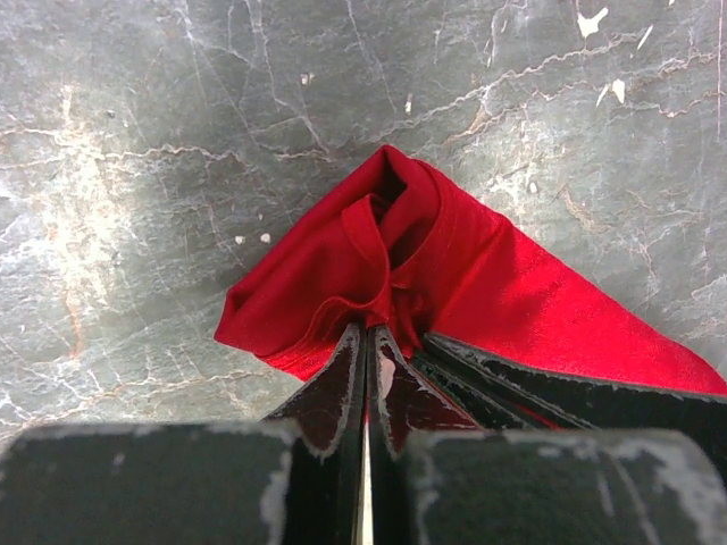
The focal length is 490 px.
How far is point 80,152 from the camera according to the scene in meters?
0.120

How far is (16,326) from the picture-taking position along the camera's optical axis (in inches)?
5.15

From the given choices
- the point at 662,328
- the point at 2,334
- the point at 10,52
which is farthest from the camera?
the point at 662,328

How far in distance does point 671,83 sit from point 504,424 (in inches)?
5.36

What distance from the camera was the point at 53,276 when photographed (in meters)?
0.129

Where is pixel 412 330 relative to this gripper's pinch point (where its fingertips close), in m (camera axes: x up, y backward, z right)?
(0.000, -0.007, 0.015)

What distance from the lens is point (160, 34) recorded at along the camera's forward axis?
116mm

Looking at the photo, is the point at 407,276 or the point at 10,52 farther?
the point at 407,276

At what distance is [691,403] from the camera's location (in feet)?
0.274

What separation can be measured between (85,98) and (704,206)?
0.711 ft

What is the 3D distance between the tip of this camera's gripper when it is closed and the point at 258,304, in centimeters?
3.4

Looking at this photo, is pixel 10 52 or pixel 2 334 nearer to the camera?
pixel 10 52

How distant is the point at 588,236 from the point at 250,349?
12.7cm

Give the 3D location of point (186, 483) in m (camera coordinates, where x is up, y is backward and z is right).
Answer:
(-0.014, -0.032, -0.011)

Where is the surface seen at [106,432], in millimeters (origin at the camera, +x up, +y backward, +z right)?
(-11, -35, -18)

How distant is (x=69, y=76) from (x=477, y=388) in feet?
0.396

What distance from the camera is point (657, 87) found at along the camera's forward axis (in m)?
0.164

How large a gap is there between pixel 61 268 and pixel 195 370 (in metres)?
0.047

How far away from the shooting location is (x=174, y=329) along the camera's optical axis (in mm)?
144

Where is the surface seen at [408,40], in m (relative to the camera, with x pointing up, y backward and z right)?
(0.063, -0.134, 0.012)

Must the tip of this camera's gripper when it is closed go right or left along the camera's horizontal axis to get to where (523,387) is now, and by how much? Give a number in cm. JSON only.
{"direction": "right", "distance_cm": 3.5}

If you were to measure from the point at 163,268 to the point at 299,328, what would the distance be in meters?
0.042

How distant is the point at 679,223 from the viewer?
0.192 meters

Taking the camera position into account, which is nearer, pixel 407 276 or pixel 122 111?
pixel 122 111

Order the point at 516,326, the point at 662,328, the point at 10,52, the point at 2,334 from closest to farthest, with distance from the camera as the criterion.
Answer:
1. the point at 10,52
2. the point at 2,334
3. the point at 516,326
4. the point at 662,328

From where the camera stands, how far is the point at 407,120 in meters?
0.142

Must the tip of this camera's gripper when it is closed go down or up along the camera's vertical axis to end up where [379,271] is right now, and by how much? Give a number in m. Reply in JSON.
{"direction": "up", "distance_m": 0.019}
